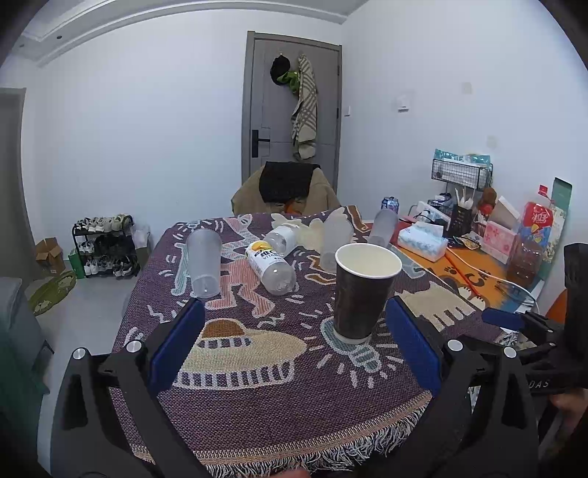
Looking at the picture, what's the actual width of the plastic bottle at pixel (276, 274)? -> Just about 5.6 cm.
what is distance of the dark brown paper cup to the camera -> Roughly 27.8 cm from the viewpoint.
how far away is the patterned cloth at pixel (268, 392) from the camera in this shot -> About 22.6 cm from the camera.
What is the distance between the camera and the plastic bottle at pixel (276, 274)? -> About 39.9 cm.
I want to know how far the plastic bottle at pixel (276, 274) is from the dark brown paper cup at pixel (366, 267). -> Approximately 17.6 cm.
